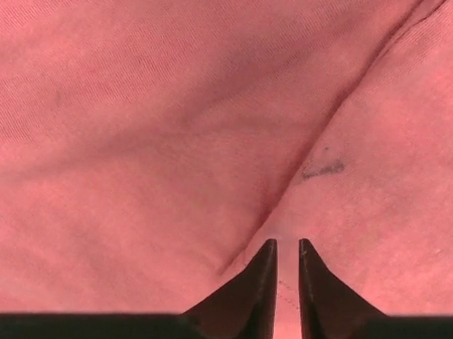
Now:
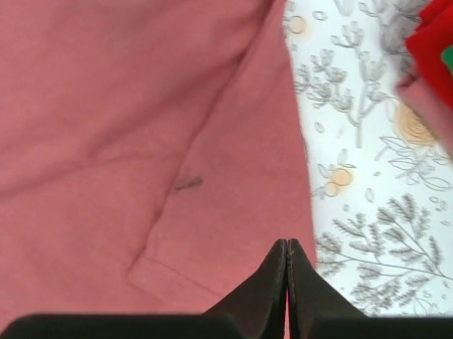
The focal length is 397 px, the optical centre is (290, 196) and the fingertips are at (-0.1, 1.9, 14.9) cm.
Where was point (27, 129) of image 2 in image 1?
[87, 71]
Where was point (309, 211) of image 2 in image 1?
out of view
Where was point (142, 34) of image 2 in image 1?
out of view
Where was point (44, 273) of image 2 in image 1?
[106, 272]
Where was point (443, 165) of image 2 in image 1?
out of view
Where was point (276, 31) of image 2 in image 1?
out of view
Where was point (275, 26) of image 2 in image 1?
out of view
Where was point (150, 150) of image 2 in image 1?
[271, 113]
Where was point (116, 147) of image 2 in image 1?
[221, 107]
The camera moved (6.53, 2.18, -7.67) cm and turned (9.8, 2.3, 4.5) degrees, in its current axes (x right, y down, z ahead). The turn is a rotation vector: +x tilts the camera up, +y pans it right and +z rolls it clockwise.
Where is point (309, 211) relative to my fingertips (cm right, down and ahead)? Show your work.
Match in image 1: out of view, so can't triangulate
Depth by eye ~ 24.7 cm
Right of the camera = (x - centre x) * depth / focal length = (309 - 290) * 24.7 / 397 = 1.2 cm
Down from the camera = (y - centre y) * depth / focal length = (211 - 196) * 24.7 / 397 = 0.9 cm
From the fingertips = (right, down, depth) - fingertips = (1.2, 0.9, 24.7) - (-0.1, 1.9, 14.9) = (1.3, -1.0, 9.8) cm
If I closed now, would that point be between the fingertips? no
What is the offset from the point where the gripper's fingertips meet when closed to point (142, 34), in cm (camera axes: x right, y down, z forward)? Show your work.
Match in image 1: out of view, so can't triangulate
Depth by eye ~ 20.3 cm
Right of the camera = (x - centre x) * depth / focal length = (142 - 290) * 20.3 / 397 = -7.6 cm
Down from the camera = (y - centre y) * depth / focal length = (34 - 196) * 20.3 / 397 = -8.3 cm
From the fingertips = (right, down, depth) - fingertips = (-7.6, -8.3, 20.3) - (-0.1, 1.9, 14.9) = (-7.5, -10.2, 5.4) cm
If I closed now, would that point be between the fingertips? no
